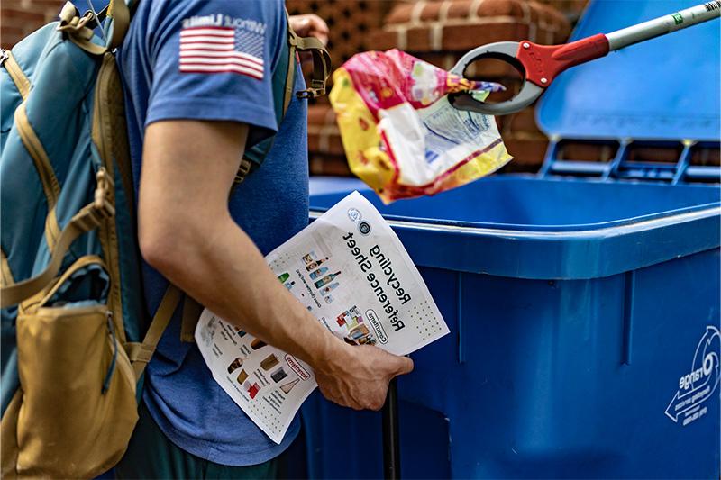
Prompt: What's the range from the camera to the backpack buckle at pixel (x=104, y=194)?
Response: 4.1 ft.

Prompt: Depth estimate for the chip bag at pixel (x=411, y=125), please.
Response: 4.2 ft.

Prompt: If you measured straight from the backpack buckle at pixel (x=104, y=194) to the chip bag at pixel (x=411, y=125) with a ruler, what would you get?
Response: 1.1 ft.

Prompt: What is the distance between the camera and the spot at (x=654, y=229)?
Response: 4.9 ft.

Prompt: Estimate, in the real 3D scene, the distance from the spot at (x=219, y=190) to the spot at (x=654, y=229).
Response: 2.0 ft.

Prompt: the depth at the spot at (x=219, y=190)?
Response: 3.9 ft.

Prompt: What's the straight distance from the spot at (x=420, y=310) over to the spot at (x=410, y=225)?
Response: 0.5 ft.

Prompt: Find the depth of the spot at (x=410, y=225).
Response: 5.1 ft.

